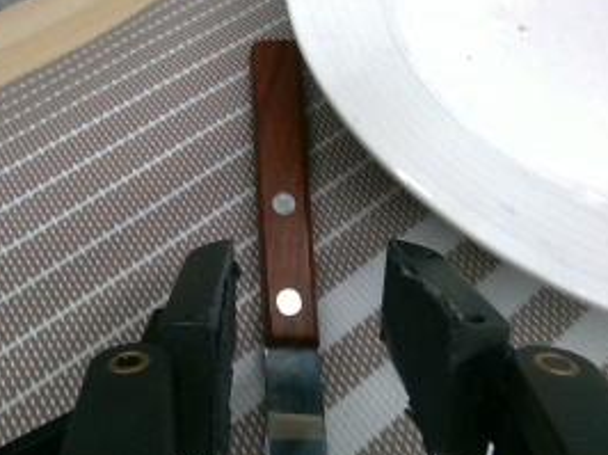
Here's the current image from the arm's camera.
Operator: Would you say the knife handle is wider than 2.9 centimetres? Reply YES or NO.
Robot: NO
